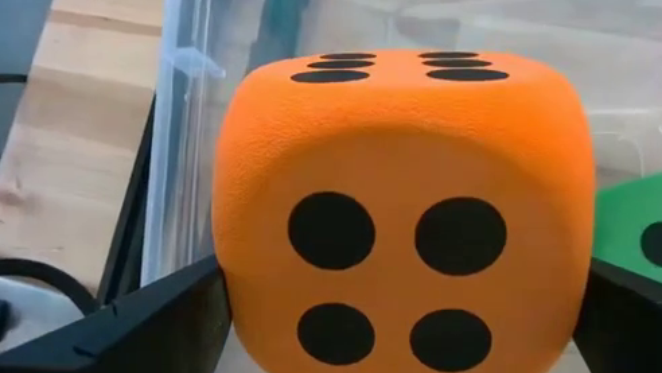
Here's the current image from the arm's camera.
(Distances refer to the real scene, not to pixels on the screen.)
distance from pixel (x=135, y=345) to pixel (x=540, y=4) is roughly 28.5 cm
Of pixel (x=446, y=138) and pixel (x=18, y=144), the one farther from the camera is pixel (x=18, y=144).
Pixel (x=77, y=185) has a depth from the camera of 30.2 cm.
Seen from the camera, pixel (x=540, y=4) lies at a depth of 26.1 cm.
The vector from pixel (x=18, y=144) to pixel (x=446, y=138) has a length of 34.0 cm.
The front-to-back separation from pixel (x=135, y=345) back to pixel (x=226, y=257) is 2.5 cm.
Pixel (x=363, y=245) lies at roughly 8.6 cm from the camera.
